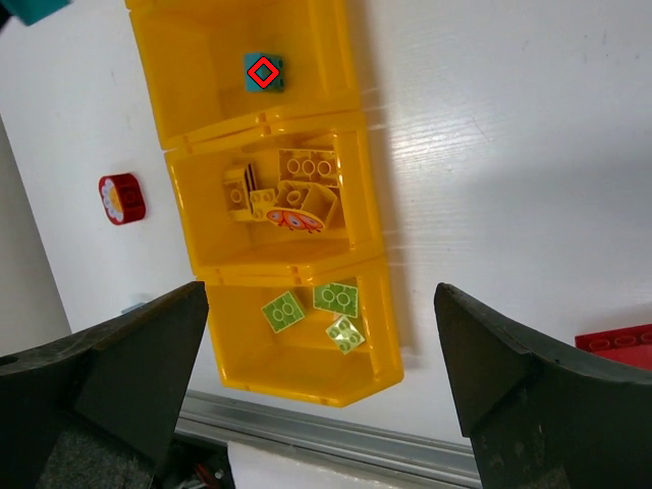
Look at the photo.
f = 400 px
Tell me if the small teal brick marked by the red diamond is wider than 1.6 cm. Yes
